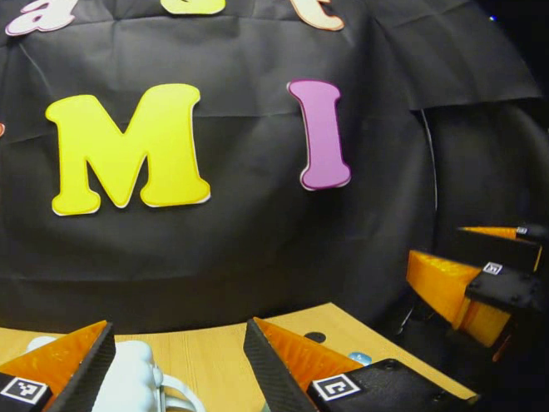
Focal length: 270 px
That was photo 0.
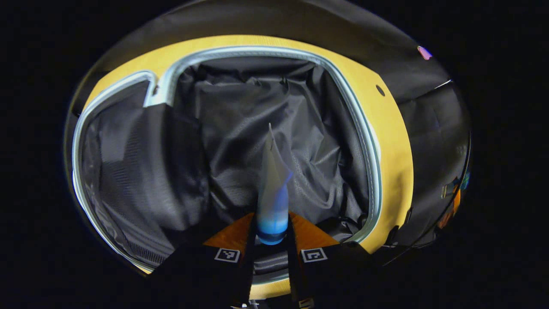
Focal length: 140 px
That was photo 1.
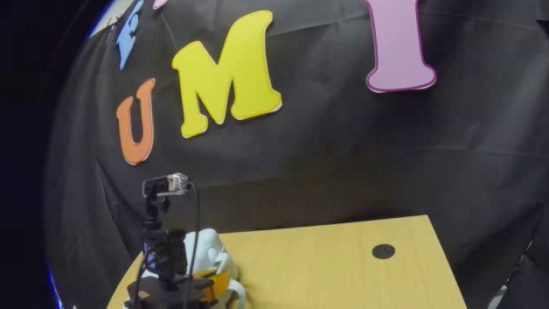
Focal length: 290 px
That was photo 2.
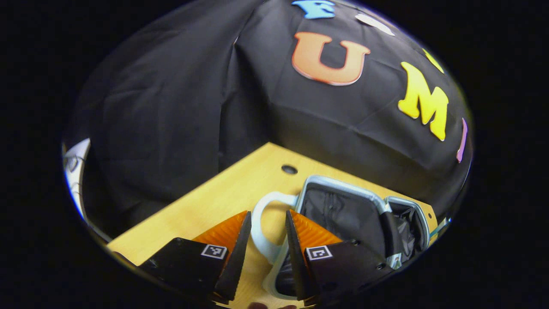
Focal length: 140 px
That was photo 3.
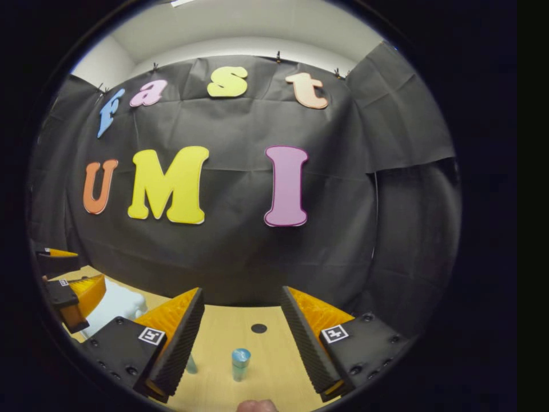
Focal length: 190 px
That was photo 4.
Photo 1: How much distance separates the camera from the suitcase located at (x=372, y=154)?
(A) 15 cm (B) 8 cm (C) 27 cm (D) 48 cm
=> A
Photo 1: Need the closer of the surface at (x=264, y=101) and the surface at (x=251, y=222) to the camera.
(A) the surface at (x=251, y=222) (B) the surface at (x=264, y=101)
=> A
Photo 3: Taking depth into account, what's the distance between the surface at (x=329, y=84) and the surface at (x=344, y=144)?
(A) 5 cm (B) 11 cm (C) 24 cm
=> C
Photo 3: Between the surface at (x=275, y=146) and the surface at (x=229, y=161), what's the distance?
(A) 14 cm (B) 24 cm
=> B
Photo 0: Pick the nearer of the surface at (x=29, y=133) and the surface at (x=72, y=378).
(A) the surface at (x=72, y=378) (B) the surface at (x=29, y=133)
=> A
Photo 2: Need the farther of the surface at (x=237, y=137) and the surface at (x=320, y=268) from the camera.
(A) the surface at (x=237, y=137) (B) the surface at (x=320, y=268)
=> A
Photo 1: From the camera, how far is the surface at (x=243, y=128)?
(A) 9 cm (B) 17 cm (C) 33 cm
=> B
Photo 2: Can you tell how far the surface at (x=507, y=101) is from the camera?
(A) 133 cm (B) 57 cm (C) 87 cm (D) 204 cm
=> B
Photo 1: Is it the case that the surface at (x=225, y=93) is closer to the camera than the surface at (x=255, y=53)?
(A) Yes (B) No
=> B
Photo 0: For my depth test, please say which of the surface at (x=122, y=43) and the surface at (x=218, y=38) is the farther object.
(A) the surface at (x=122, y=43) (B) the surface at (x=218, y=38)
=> B
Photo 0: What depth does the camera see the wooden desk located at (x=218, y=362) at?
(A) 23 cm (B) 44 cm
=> B
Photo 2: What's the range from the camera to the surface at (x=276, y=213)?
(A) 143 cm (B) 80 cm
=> B
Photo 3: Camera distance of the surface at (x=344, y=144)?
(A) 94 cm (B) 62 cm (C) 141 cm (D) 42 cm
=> D
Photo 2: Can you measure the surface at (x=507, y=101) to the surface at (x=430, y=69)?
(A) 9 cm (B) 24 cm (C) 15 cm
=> B
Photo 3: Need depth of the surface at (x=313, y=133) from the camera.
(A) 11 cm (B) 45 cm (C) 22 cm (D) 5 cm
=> B
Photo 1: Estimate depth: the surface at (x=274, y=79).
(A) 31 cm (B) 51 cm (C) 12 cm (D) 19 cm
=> D
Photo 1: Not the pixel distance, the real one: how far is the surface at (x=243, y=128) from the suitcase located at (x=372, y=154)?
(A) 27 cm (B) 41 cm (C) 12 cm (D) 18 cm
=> D
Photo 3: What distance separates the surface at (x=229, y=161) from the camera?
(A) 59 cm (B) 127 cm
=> A
